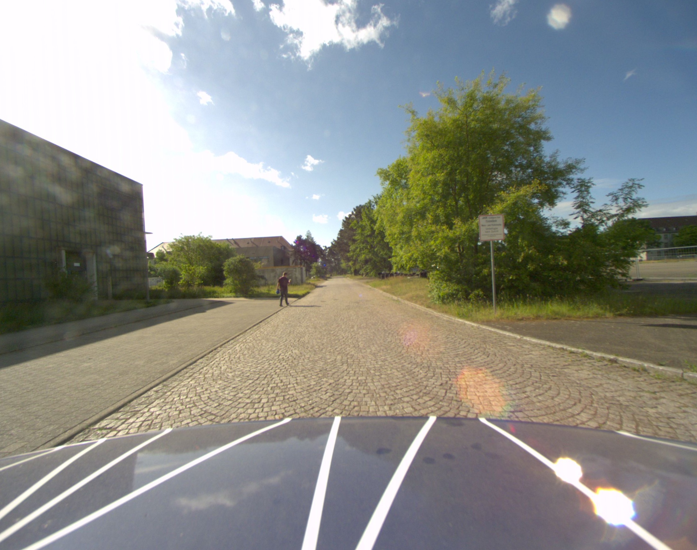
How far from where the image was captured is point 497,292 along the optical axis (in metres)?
10.4

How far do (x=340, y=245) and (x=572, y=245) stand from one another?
5118 cm

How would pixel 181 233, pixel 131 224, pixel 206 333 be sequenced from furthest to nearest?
pixel 181 233 → pixel 131 224 → pixel 206 333

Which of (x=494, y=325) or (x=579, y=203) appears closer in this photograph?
(x=494, y=325)

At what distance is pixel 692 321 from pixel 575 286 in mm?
2479

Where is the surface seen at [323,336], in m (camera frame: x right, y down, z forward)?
(-0.70, 1.64, 7.51)

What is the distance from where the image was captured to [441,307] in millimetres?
10955

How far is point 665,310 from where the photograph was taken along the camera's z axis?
824cm

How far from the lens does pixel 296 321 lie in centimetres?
1026

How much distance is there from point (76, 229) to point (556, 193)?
26.7 meters

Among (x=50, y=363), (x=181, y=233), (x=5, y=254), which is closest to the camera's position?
(x=50, y=363)

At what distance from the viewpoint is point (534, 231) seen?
415 inches

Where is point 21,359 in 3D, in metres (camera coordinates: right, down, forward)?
(-7.22, 1.87, 5.91)

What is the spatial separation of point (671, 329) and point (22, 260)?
88.1 ft

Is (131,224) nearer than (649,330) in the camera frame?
No

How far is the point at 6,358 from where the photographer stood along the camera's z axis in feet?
19.5

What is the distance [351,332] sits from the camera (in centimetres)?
801

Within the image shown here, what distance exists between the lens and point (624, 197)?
9.44 m

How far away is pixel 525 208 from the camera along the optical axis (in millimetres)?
8333

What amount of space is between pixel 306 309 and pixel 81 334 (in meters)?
7.99

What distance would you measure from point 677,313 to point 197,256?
120ft

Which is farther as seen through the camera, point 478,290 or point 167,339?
point 478,290

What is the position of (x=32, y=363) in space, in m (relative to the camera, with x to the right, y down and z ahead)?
(-6.65, 1.86, 5.66)
